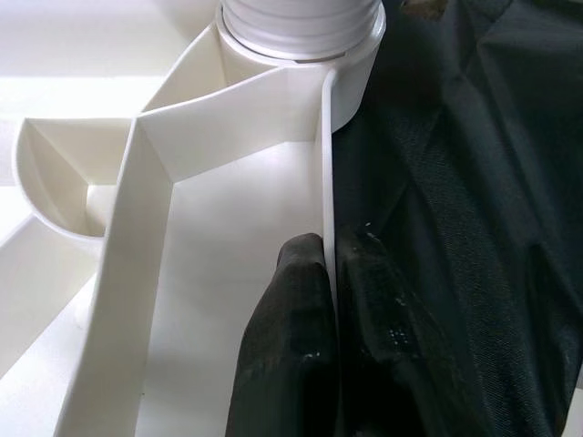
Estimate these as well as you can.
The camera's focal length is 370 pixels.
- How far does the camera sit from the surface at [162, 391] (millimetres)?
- 118 mm
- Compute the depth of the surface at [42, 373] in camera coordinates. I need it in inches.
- 5.0 in
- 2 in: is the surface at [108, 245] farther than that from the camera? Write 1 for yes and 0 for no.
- 1
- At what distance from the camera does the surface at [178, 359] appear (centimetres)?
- 12.0 cm
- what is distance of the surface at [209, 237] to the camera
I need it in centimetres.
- 14.3 cm
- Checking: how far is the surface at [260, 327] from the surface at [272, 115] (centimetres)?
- 10.1 cm
